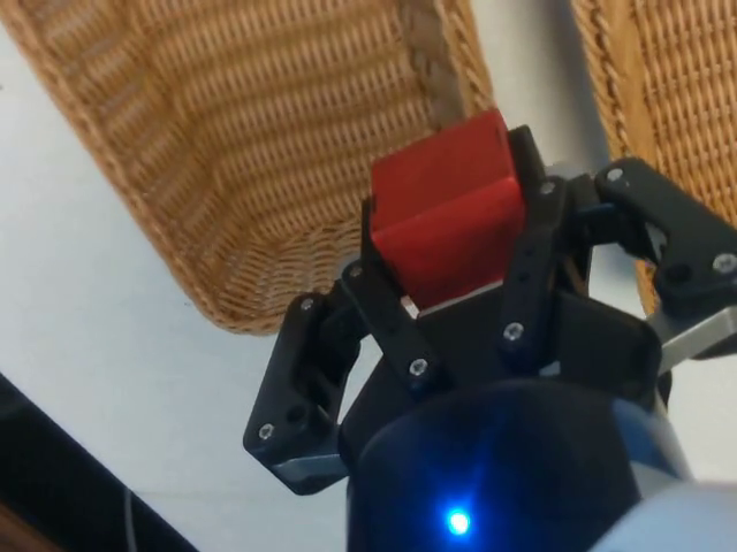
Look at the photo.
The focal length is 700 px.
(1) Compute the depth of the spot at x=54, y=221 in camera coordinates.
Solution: 45.9 cm.
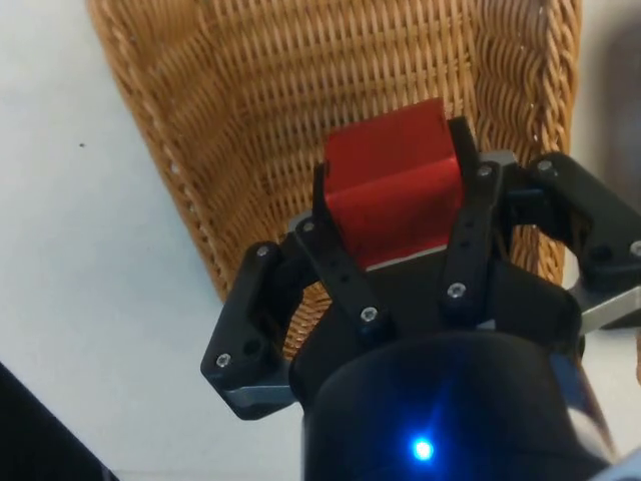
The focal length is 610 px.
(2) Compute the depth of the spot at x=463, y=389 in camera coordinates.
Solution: 11.0 cm.
